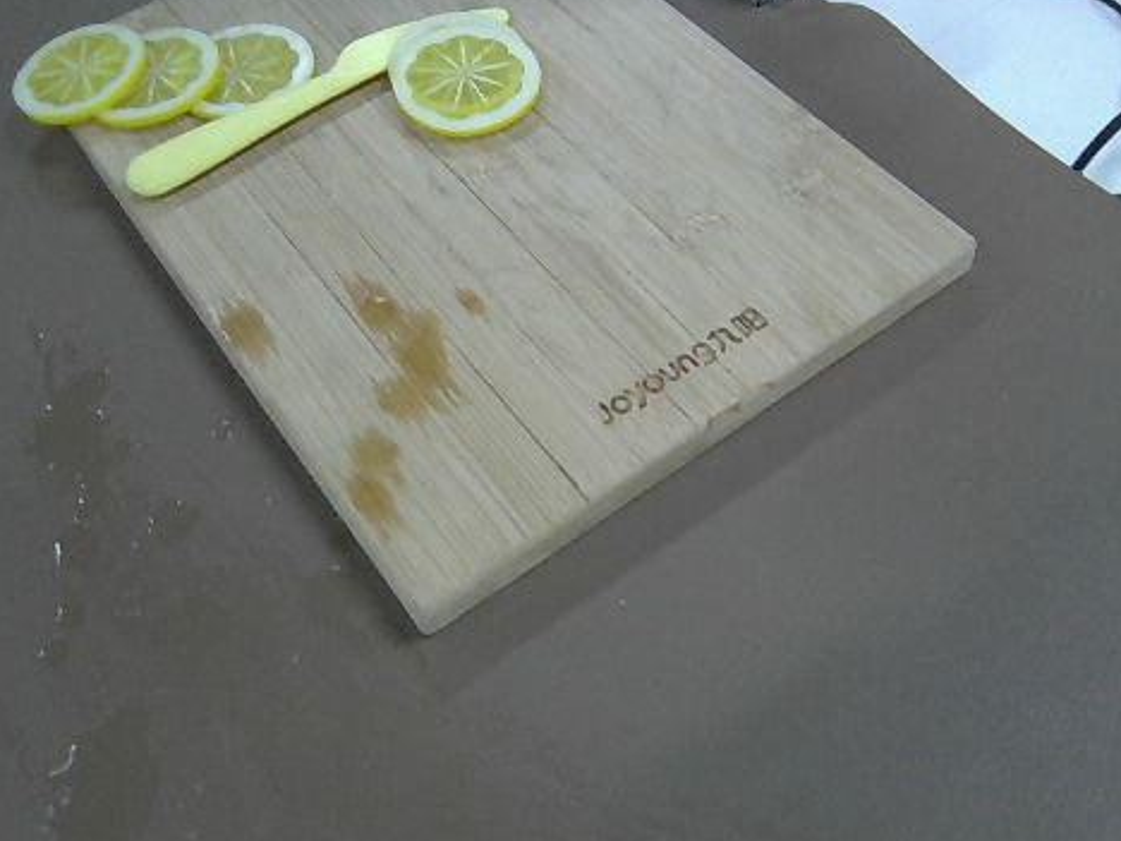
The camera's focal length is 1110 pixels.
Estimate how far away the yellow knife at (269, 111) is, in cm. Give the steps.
Physical size ≈ 12.0 cm
Endpoints: (130, 185), (393, 47)
Apparent size = sqrt((393 - 130)^2 + (185 - 47)^2) = 297 px
Distance = focal length * physical size / apparent size = 1110 * 12.0 / 297 = 44.8 cm
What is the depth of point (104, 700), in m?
0.337
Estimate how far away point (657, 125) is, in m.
0.439
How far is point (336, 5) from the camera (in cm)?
48.9
